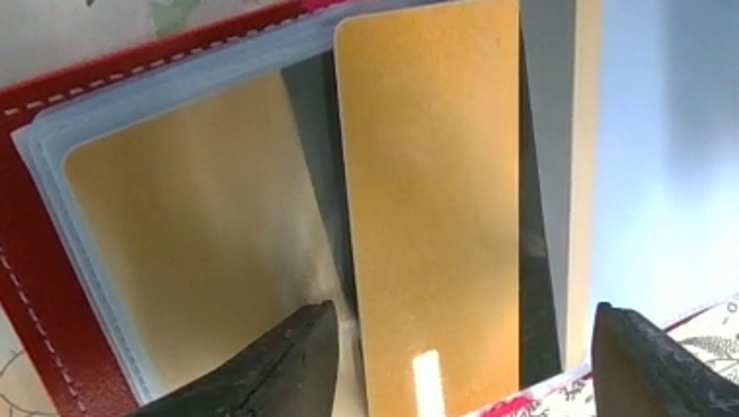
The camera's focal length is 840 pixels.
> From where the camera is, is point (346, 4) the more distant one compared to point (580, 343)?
Nope.
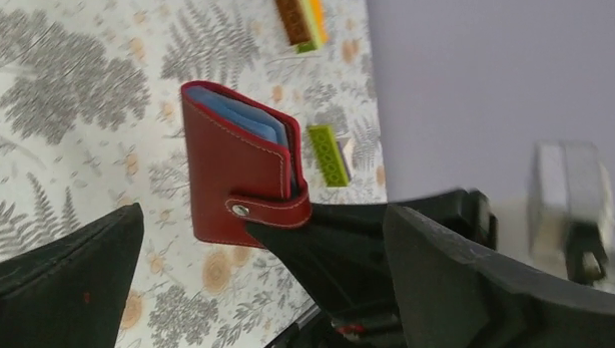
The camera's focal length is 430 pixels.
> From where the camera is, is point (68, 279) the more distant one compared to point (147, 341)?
Nope.
